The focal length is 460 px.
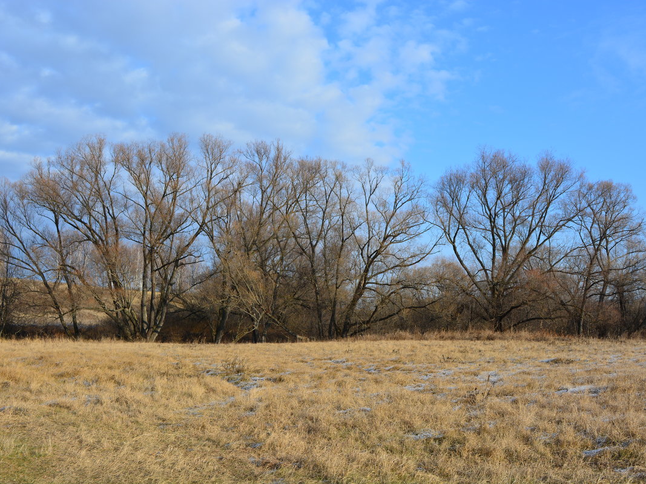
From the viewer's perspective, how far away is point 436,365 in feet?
44.2

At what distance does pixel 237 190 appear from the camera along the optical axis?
33.9 metres

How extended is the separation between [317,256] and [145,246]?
1228cm

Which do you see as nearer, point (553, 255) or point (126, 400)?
point (126, 400)

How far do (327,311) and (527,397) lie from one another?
26.4m

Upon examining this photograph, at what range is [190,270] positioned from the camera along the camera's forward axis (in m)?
42.0

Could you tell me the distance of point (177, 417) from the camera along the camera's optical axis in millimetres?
8483

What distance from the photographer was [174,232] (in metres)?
32.1

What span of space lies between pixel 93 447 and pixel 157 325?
28.6 meters

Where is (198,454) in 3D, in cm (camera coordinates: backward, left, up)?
(-645, 174, -297)

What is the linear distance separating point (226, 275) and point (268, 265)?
5424mm

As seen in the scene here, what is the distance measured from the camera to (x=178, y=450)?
6.58 meters

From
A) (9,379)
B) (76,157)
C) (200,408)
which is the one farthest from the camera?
(76,157)

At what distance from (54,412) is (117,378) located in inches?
123

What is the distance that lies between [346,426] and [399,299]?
26264mm

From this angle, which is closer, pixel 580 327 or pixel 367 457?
pixel 367 457

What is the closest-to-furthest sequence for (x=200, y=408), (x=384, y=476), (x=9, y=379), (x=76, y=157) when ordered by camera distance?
(x=384, y=476), (x=200, y=408), (x=9, y=379), (x=76, y=157)

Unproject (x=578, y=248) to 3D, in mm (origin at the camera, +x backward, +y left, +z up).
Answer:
(-35258, -19808, -496)

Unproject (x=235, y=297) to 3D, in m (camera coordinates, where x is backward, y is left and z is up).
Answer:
(-30.00, 5.69, -3.66)

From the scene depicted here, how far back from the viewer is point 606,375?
10294 millimetres

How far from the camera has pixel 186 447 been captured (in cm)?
682

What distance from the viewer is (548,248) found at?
35.2 metres

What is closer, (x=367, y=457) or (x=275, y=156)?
(x=367, y=457)
